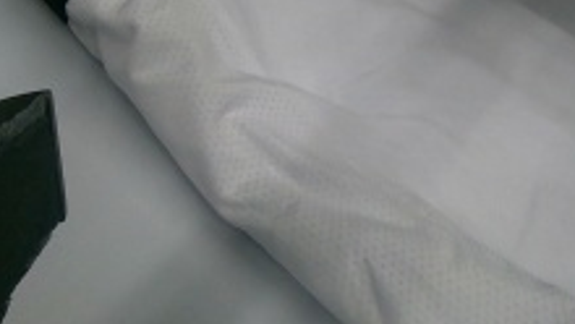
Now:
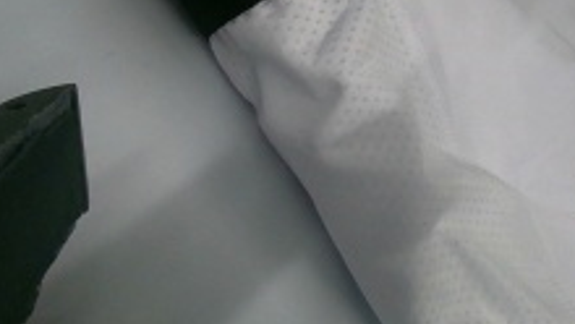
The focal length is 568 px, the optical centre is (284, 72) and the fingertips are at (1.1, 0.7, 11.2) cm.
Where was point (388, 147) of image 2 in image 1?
[178, 64]
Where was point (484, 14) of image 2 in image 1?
out of view
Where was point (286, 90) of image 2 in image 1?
[108, 41]
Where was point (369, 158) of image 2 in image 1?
[166, 72]
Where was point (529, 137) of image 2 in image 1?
[342, 63]
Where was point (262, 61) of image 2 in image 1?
[95, 27]
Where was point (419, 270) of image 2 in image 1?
[209, 142]
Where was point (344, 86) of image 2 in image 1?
[136, 26]
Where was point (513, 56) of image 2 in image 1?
[327, 6]
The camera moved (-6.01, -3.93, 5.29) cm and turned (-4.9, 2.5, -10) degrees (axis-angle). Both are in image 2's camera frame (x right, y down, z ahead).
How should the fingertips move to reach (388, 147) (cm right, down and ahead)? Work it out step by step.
Same point in image 1: (178, 64)
Lens distortion: small
Without the rotation = (178, 64) rotated by (4.9, -2.5, 10) degrees = (159, -6)
Shift in x = 159 − 388 = -229 px
Pixels from centre = 159 − 284 = -125 px
Depth = (focal length × move right − pixels from centre × move ahead) / shift = (568 × (-6.01) − (-125) × 5.29) / (-229) = (-3413.68 − (-661.25)) / (-229) = -2752.43 / (-229) = 12.0 cm
Right of the camera = (x − centre x) × depth / focal length = (388 − 284) × 12.0 / 568 = 2.2 cm
Down from the camera = (y − centre y) × depth / focal length = (147 − 72) × 12.0 / 568 = 1.6 cm
Offset = (right, down, depth) − fingertips = (2.2, 1.6, 12.0) − (1.1, 0.7, 11.2) = (1.1, 0.9, 0.8) cm
Would closing now pinch that exact spot? maybe
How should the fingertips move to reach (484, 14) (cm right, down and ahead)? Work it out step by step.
Same point in image 1: out of view, so can't triangulate
Depth by eye ≈ 18.4 cm
Right of the camera = (x − centre x) × depth / focal length = (484 − 284) × 18.4 / 568 = 6.5 cm
Down from the camera = (y − centre y) × depth / focal length = (14 − 72) × 18.4 / 568 = -1.9 cm
Offset = (right, down, depth) − fingertips = (6.5, -1.9, 18.4) − (1.1, 0.7, 11.2) = (5.4, -2.6, 7.2) cm
Would closing now pinch that exact spot? no
